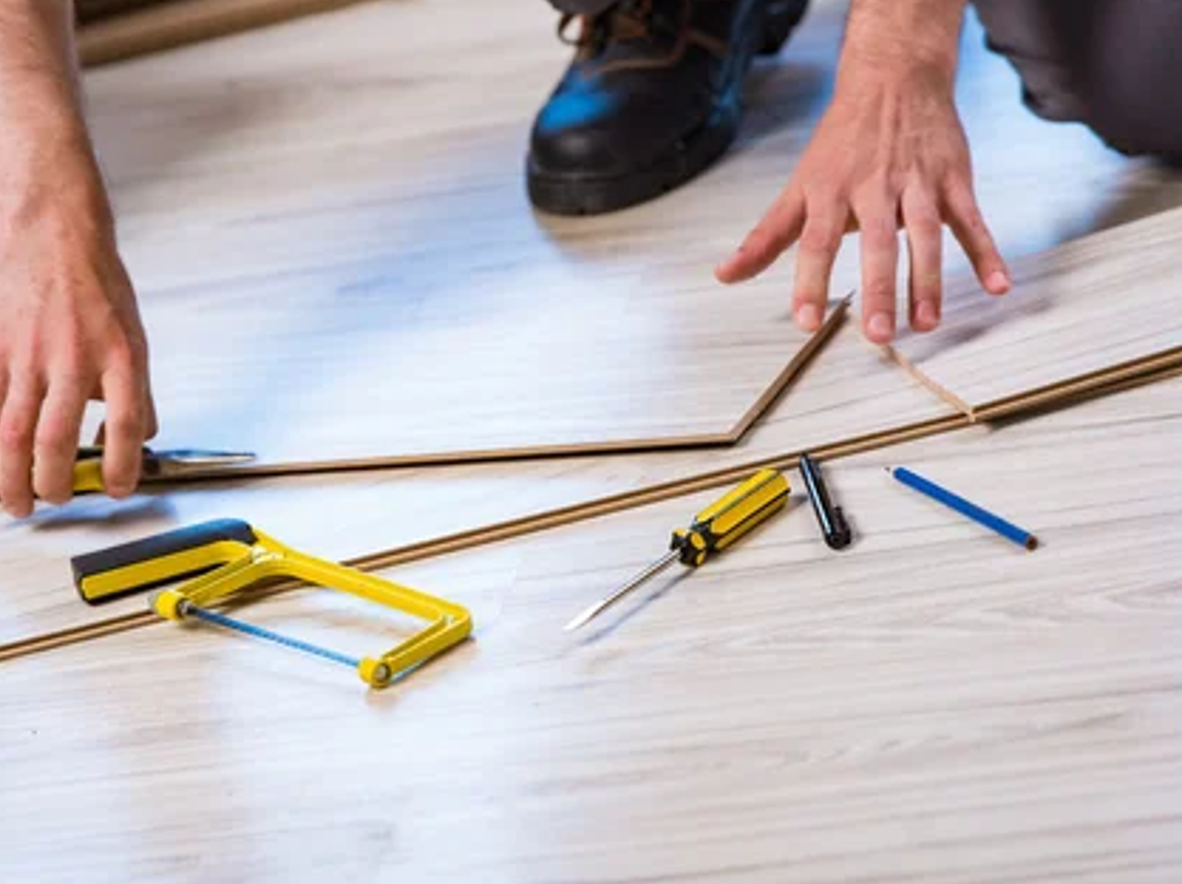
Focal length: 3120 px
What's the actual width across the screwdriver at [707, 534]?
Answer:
0.1 ft
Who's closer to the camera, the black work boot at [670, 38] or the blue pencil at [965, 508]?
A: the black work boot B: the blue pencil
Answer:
B
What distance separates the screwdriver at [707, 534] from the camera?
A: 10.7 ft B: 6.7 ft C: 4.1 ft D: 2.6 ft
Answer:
B
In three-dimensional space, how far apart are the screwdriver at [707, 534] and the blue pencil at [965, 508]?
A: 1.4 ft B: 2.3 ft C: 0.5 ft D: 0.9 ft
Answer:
C
